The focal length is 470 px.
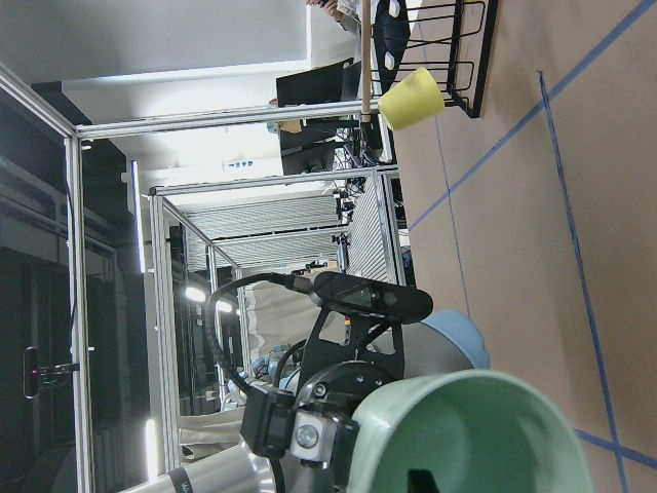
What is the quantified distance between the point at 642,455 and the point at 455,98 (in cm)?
59.2

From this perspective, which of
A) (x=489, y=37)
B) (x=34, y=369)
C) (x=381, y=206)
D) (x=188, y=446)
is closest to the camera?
(x=489, y=37)

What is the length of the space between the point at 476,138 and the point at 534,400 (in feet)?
2.033

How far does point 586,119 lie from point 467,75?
0.325 m

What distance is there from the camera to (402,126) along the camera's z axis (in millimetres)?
734

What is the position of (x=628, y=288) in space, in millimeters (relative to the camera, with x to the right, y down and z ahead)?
(292, 42, 462)

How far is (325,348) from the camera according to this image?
332mm

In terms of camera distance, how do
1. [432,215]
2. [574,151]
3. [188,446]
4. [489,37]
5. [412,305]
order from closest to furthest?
[412,305]
[574,151]
[489,37]
[432,215]
[188,446]

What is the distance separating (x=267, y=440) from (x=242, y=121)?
122.4 cm

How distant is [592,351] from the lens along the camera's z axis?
533mm

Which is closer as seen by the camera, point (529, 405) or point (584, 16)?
point (529, 405)

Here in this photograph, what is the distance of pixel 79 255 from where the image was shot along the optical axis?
126.3 cm

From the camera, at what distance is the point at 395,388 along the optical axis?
0.819 feet

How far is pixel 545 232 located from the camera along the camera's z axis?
60.7 cm

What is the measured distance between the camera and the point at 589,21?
0.468 m

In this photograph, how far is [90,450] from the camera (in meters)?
1.194

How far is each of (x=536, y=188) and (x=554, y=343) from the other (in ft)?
0.666

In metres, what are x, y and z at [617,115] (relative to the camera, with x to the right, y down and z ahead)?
(0.272, -0.122, 0.447)

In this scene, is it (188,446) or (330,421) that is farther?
(188,446)

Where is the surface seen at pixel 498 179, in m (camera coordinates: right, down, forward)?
(0.258, -0.100, 0.726)

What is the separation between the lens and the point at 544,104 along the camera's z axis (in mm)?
570

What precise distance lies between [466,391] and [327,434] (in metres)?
0.083

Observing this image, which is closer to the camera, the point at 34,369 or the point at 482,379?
the point at 482,379
